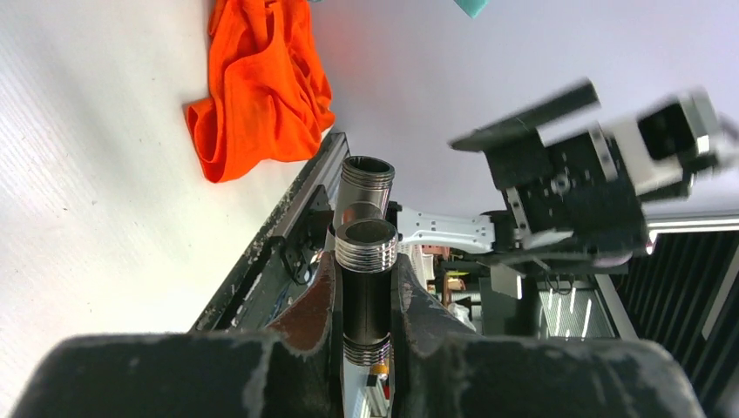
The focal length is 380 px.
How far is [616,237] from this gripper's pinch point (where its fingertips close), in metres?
0.230

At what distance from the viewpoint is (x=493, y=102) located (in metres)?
0.762

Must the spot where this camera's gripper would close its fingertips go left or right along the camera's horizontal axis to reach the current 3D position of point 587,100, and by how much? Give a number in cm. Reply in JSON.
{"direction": "right", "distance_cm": 16.8}

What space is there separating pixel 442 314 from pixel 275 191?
1.606ft

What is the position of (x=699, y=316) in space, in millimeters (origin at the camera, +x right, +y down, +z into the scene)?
(2651, 869, 3048)

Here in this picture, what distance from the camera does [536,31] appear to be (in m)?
0.676

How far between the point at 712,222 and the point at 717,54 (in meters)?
0.367

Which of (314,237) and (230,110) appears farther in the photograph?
(314,237)

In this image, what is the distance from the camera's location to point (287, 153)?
0.520 metres

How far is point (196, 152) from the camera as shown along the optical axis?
1.262 ft

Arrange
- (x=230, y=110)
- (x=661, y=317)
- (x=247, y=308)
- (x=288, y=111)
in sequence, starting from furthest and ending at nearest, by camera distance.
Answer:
1. (x=661, y=317)
2. (x=288, y=111)
3. (x=247, y=308)
4. (x=230, y=110)

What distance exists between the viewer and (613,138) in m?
0.297

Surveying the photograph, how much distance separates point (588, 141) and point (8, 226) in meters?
0.405

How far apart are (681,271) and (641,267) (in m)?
0.712

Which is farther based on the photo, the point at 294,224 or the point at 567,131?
the point at 567,131

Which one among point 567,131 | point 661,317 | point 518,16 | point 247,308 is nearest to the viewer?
point 247,308

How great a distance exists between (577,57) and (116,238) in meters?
0.763

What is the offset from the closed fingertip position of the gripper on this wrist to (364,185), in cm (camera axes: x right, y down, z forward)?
(-0.3, -3.0, 2.6)

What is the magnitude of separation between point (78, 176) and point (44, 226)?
43 millimetres

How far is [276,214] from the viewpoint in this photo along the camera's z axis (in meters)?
0.543

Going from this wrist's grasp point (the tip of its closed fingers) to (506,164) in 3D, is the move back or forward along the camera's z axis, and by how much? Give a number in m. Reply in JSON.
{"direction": "forward", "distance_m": 0.174}

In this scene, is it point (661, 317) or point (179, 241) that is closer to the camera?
point (179, 241)

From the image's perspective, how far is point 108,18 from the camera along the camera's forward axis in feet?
0.972

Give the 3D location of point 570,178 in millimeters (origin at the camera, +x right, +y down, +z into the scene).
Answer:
(161, -26, 309)

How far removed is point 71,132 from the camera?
262mm

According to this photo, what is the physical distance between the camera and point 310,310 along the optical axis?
0.289 feet

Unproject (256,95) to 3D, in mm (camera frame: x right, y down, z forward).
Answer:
(-146, -142, 462)
